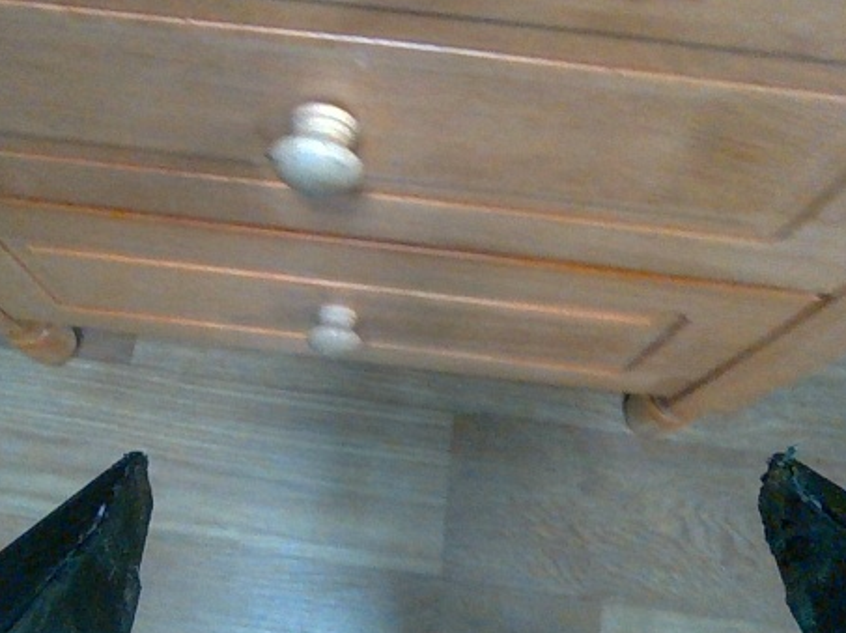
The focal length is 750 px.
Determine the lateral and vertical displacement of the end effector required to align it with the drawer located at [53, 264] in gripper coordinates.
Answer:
Left: 15.5 cm, down: 8.0 cm.
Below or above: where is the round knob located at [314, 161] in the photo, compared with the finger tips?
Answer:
Above.
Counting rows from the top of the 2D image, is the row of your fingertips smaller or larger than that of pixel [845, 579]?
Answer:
Smaller.
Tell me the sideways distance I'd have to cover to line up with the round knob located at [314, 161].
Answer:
Left: 2.6 cm.
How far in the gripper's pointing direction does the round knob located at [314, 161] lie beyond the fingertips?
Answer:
11.4 cm.
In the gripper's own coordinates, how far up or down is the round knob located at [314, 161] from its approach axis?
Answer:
Up: 0.4 cm.
